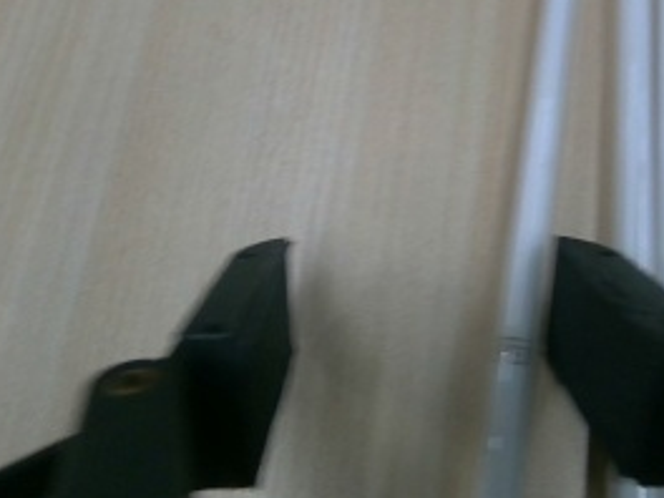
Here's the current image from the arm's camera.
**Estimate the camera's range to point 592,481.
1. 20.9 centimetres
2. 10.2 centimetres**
2

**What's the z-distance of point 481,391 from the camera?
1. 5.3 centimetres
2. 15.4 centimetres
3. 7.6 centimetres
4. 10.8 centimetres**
4

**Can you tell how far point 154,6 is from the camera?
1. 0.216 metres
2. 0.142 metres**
2

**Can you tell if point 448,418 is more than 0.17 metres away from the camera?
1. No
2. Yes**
1

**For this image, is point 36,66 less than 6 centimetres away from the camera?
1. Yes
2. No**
2

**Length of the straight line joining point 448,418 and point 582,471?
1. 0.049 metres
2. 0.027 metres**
2

